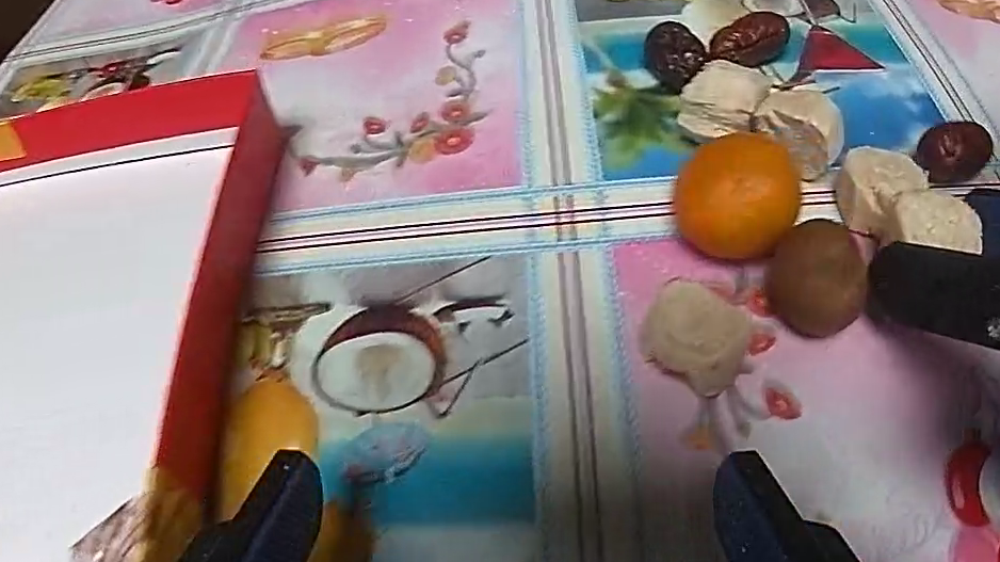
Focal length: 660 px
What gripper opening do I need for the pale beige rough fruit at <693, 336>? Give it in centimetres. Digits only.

2.3

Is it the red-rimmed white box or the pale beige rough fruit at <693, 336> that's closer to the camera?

pale beige rough fruit

